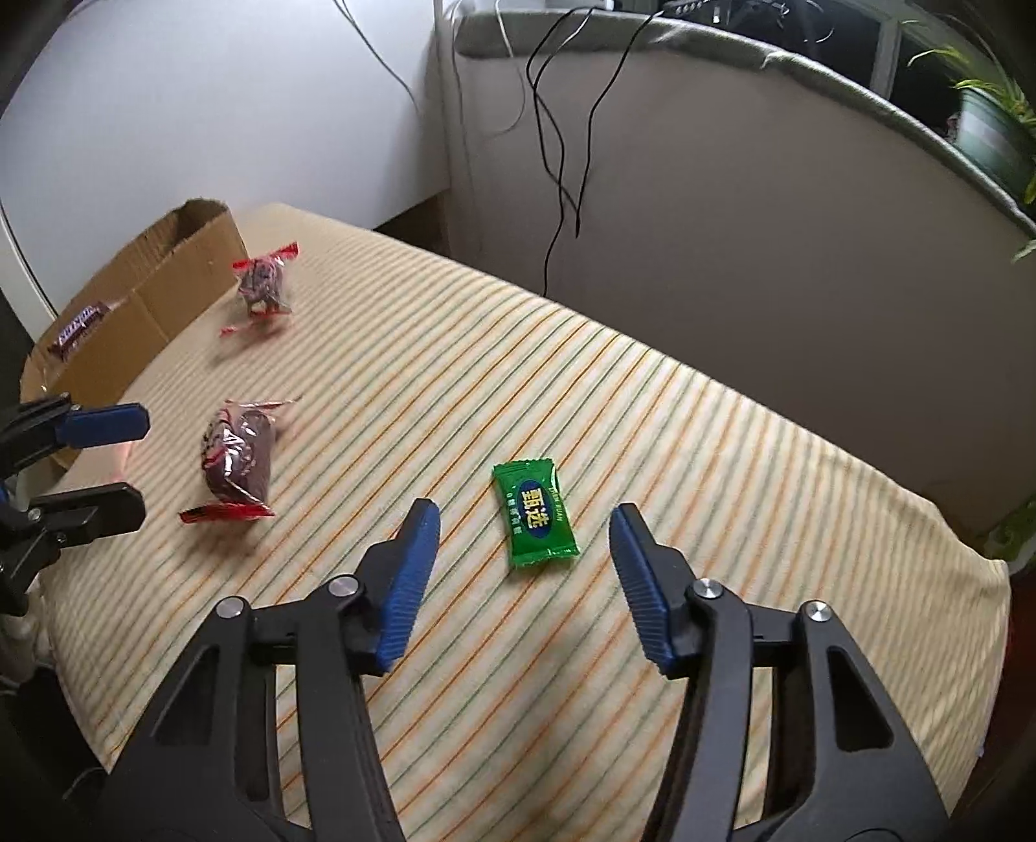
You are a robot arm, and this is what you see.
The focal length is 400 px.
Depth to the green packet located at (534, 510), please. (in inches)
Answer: approx. 6.0in
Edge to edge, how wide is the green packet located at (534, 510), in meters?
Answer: approx. 0.023m
